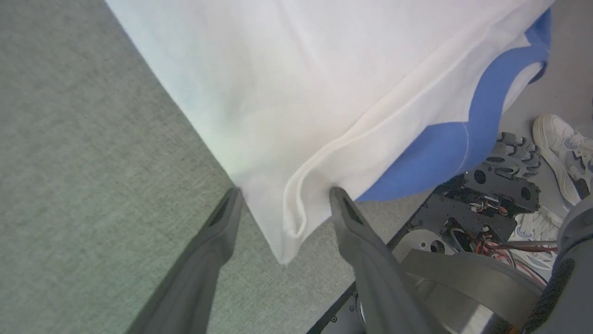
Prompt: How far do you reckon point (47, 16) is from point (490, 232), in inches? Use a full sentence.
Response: A straight line from point (47, 16) to point (490, 232) would be 20.6 inches long.

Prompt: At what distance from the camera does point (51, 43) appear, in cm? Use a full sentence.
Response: The distance between the lens and point (51, 43) is 8.9 centimetres.

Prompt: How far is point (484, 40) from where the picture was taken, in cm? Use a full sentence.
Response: The distance from the camera to point (484, 40) is 13.7 centimetres.

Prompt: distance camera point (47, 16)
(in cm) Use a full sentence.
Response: The z-distance from the camera to point (47, 16) is 8.9 centimetres.

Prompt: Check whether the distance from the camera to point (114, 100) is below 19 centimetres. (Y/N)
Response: Y

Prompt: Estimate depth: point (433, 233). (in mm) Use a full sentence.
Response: The range from the camera to point (433, 233) is 304 millimetres.

